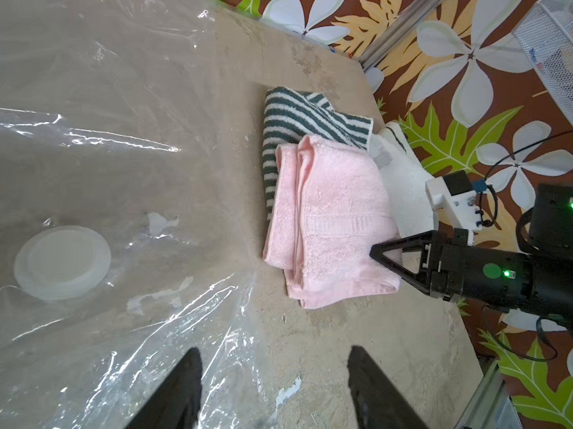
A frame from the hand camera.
<question>checking depth order, the surface at <382, 160> or the vacuum bag located at <49, 146> nearer the camera?</question>
<answer>vacuum bag located at <49, 146></answer>
<question>Estimate depth: the folded pink towel located at <333, 223>. (in centimeters) Roughly is fine. Just the number.</question>
<answer>32</answer>
<question>Depth of the surface at <132, 286> from the viewer, in centimeters? Roughly is fine. Just the number.</question>
<answer>23</answer>
<question>does the surface at <454, 128> exceed 100 cm in distance from the camera</question>
<answer>no</answer>
<question>Looking at this photo, is the surface at <296, 282> or the surface at <110, 199> farther from where the picture was taken?</question>
<answer>surface at <296, 282></answer>
<question>How far off is the surface at <256, 35> from whoever took this picture, in centimeters? Roughly is fine. Just the number.</question>
<answer>45</answer>
